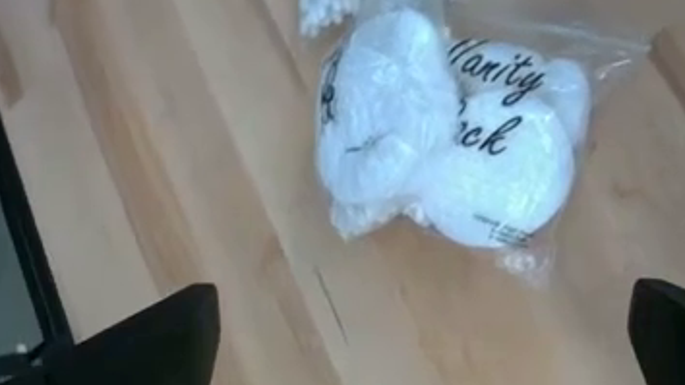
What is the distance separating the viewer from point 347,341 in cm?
28.2

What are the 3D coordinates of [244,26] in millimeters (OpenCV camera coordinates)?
(-49, -84, 324)

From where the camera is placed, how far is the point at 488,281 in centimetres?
25.6

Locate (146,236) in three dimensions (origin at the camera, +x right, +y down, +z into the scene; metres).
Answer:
(-0.103, 0.024, 0.339)

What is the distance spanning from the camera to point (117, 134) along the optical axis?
356mm

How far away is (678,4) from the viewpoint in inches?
9.23

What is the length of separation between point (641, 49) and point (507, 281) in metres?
0.104

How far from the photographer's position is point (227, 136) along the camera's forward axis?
1.056ft

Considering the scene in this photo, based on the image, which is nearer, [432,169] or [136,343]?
[136,343]

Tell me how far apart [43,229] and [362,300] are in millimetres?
206

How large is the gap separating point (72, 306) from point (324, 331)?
158 millimetres

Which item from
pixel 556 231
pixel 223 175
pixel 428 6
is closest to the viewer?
pixel 428 6

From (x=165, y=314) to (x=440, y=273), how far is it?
0.610 feet

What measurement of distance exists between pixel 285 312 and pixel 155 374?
8.53 inches

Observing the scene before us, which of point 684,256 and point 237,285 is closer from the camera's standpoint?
point 684,256

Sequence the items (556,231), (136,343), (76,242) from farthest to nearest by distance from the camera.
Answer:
1. (76,242)
2. (556,231)
3. (136,343)

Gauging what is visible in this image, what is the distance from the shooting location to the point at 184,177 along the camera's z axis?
0.331m

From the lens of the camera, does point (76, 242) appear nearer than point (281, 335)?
No

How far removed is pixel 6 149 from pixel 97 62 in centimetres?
8.6

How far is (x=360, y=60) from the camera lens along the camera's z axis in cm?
22.9

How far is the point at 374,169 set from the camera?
0.227m

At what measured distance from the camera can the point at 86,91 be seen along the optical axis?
36.9 cm

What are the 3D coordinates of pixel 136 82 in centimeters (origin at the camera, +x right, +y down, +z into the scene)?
(-11.2, -6.0, 35.3)
